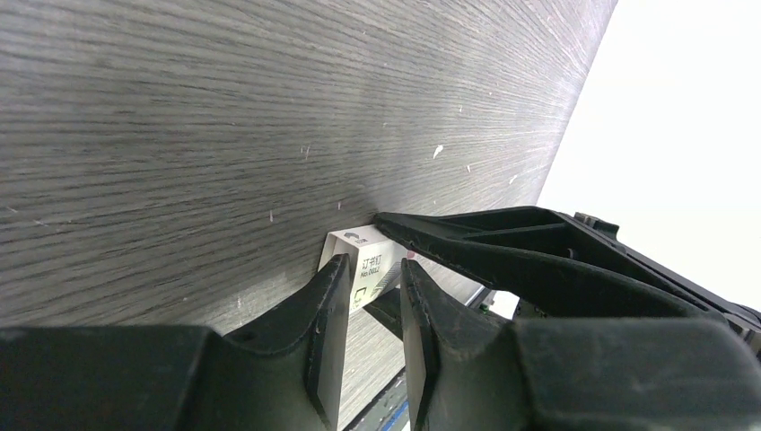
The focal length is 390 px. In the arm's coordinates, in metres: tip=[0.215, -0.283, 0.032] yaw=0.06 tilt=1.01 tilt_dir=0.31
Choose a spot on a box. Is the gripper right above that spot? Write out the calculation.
Box: at (376, 253)
Spot straight below the gripper: (363, 260)
Offset right in the picture ≈ 0.009 m
Offset up in the picture ≈ -0.003 m
Picture right, in the arm's axes = (cos(yaw), sin(yaw)) = (cos(0.06), sin(0.06)) = (0.998, 0.060)
Picture up, in the arm's axes = (-sin(yaw), cos(yaw)) = (-0.060, 0.998)
Move = offset right × picture right + offset up × picture up = 0.009 × (0.998, 0.060) + (-0.003) × (-0.060, 0.998) = (0.009, -0.002) m
New position = tip + move = (0.215, -0.283) + (0.009, -0.002) = (0.224, -0.285) m
Length of the move = √(0.009² + (-0.002)²) = 0.009 m
Lined up (within 0.02 m)? 0.009 < 0.02, so yes
